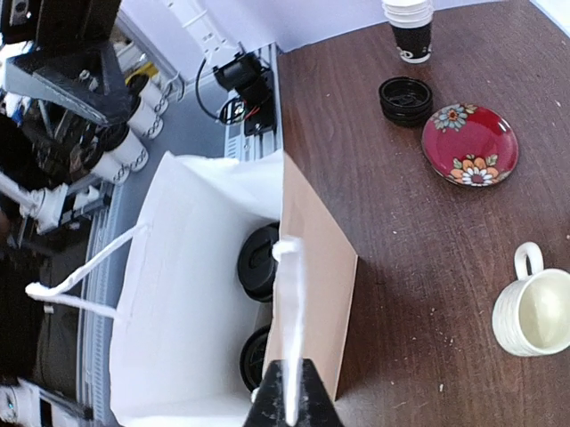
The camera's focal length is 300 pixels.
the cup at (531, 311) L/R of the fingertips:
right
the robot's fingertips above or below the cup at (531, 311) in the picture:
below
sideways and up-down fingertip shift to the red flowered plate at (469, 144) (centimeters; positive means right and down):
27.7, -2.0
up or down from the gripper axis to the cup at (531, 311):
down
